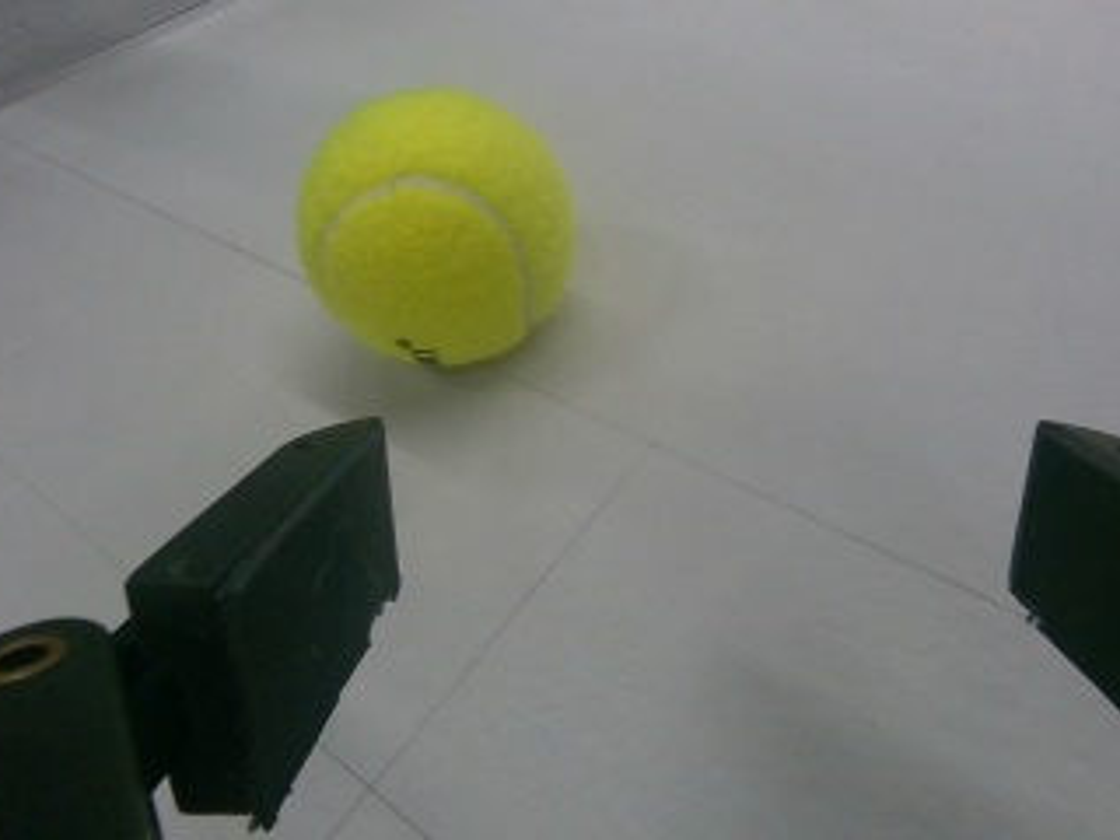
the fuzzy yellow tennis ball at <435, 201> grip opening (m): 0.06
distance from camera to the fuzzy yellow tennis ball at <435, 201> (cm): 16
